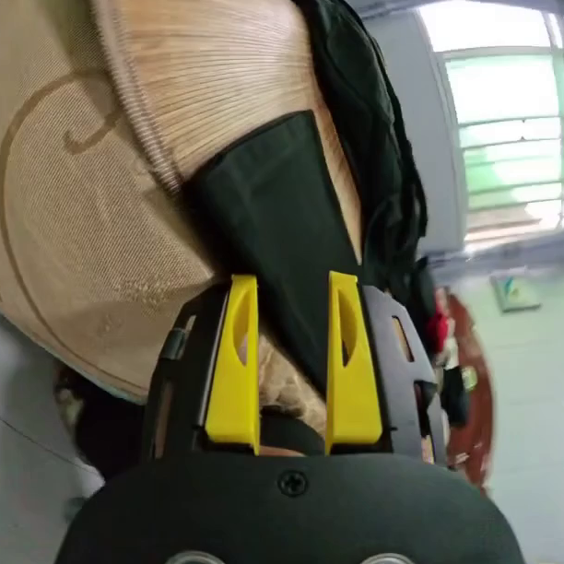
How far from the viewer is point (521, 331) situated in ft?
6.140

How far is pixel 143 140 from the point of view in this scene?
12.5 centimetres

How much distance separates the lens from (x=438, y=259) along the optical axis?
274.7 cm

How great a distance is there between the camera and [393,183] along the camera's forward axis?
671mm

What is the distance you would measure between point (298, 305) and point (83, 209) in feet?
0.694

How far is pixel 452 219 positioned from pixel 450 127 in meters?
1.022

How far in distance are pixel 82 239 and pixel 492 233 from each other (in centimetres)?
350.9

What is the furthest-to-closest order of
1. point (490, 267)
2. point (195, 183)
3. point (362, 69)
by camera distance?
point (490, 267)
point (362, 69)
point (195, 183)

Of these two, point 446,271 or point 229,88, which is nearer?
point 229,88

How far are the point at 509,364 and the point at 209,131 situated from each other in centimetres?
275.4

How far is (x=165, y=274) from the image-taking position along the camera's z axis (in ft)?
0.543

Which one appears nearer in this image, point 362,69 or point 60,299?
point 60,299

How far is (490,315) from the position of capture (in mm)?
2200

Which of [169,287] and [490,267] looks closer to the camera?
[169,287]

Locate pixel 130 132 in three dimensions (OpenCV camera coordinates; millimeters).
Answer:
(-90, -87, 124)

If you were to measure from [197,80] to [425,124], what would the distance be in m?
2.591

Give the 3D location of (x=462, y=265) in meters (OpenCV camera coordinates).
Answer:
(2.180, -0.193, 2.706)

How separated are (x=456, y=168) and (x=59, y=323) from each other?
2.935 metres

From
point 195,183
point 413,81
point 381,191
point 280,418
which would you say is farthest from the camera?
point 413,81

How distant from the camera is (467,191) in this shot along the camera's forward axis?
2205 millimetres

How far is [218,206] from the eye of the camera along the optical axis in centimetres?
16.4

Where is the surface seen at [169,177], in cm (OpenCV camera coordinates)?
(-6.9, -6.4, 14.4)

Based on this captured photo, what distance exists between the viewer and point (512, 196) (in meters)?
2.074
